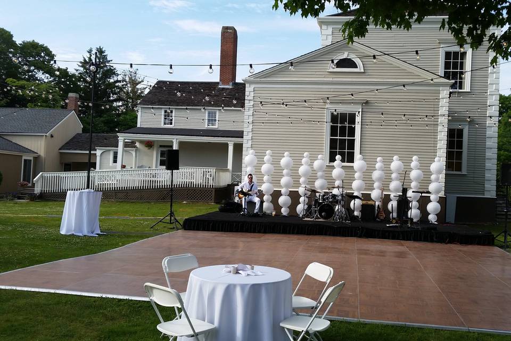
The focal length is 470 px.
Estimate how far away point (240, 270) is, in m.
4.121
